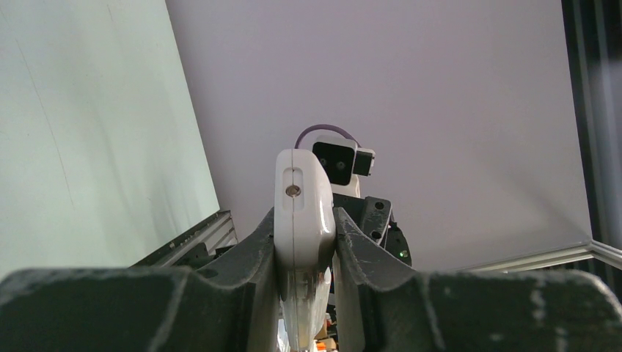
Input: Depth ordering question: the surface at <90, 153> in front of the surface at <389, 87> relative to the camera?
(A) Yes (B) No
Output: (A)
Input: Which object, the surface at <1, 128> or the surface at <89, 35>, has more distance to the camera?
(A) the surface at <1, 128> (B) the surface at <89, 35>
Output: (B)
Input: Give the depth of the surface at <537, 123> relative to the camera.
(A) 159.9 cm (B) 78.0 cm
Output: (B)
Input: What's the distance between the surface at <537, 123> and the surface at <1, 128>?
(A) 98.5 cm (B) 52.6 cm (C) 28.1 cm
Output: (A)
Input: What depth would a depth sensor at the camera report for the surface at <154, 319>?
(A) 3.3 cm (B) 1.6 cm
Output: (A)
